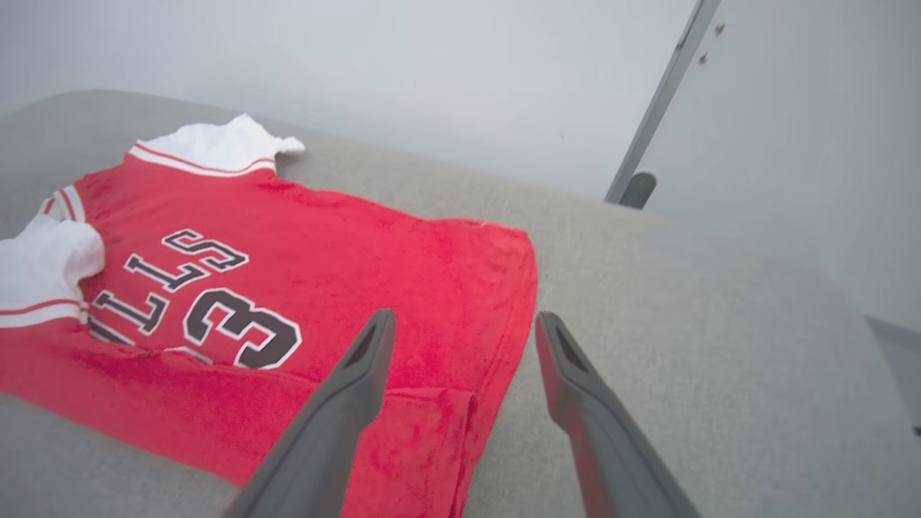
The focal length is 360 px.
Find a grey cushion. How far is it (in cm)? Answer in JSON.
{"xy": [734, 351], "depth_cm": 27.1}
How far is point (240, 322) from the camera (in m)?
0.239
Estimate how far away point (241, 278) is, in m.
0.266
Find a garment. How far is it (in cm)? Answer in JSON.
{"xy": [257, 263], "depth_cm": 27.7}
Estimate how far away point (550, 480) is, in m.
0.205
